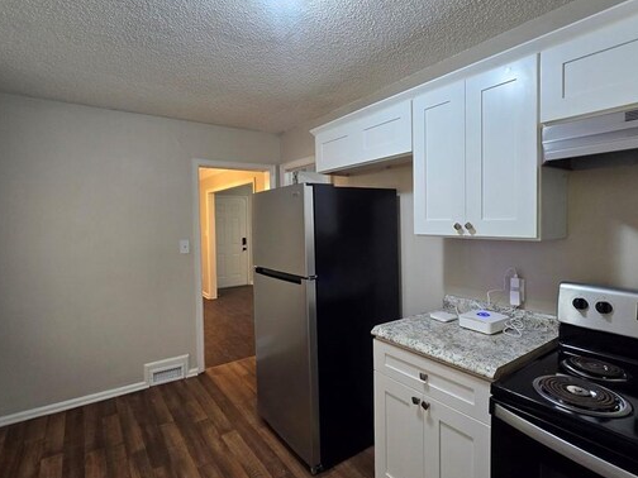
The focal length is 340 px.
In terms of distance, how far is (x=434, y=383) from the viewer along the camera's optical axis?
1.45 meters

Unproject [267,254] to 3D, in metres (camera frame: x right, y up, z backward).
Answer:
(-0.36, -0.11, -2.30)

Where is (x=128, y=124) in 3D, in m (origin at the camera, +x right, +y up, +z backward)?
(-1.66, 1.00, -2.87)

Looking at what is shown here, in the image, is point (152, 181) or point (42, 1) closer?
point (42, 1)

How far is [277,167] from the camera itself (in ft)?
12.2

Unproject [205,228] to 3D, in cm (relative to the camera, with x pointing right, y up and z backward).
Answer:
(-228, 22, -670)

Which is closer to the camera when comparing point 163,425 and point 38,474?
point 38,474

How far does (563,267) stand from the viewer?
5.36ft

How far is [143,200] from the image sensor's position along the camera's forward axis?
296 centimetres

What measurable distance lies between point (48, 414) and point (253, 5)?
3.21 meters

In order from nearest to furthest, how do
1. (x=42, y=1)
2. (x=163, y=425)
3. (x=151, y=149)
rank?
(x=42, y=1), (x=163, y=425), (x=151, y=149)

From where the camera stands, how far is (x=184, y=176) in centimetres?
315

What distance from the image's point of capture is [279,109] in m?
2.91

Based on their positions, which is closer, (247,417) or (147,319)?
(247,417)

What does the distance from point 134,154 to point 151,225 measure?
2.09ft

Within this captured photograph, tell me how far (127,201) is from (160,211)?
28 cm

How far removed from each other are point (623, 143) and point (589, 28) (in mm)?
441

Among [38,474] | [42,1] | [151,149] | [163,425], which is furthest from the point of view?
[151,149]

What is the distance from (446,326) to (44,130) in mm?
3163

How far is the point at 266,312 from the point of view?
2.35 m

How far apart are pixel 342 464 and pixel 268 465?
44cm

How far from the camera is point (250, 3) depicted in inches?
58.1

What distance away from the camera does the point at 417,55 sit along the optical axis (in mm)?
2014
